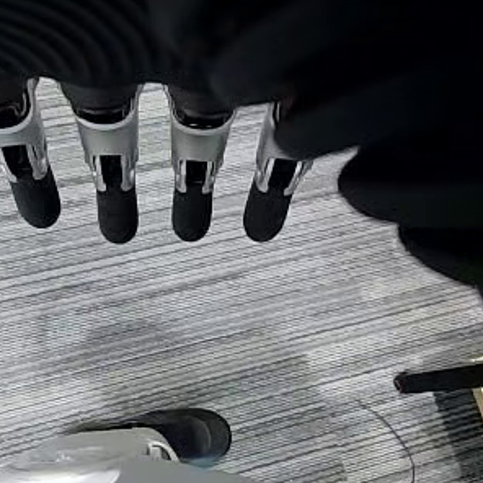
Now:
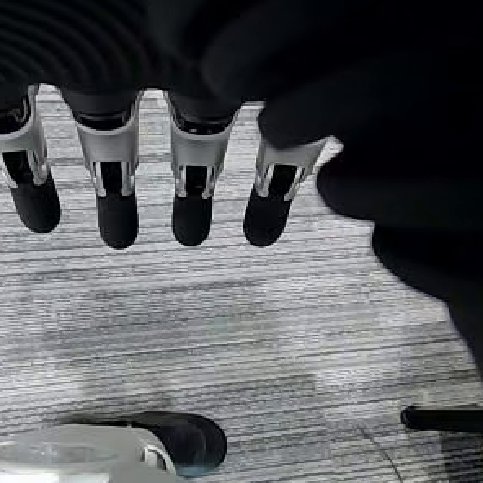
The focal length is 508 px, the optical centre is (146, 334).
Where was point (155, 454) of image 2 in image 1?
[159, 448]
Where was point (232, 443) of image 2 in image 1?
[236, 430]
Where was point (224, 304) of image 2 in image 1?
[210, 300]
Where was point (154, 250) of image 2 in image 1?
[137, 258]
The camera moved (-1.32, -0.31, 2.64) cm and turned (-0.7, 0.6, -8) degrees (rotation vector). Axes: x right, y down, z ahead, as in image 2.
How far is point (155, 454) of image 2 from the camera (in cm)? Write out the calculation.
Same point in image 1: (159, 448)
Lens distortion: small
Corrected for the turn = (159, 448) rotated by (0.7, -0.6, 8) degrees = (138, 442)
Disparity in x = 138 − 155 = -17 px
Pixels from centre = 138 − 146 = -8 px
Depth = (focal length × move right − pixels from centre × move ahead) / disparity = (508 × (-1.32) − (-8) × 2.64) / (-17) = (-670.56 − (-21.12)) / (-17) = -649.44 / (-17) = 38.2 cm
